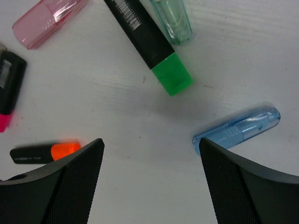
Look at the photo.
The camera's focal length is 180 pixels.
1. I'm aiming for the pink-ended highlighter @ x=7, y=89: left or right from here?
Left
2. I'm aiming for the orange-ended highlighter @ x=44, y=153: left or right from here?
Left
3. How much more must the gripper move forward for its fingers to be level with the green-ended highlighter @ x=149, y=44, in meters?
0.064m
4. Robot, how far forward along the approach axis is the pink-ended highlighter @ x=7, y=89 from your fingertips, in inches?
2.7in
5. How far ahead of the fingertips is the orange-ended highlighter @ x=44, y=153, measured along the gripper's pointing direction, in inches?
1.1in
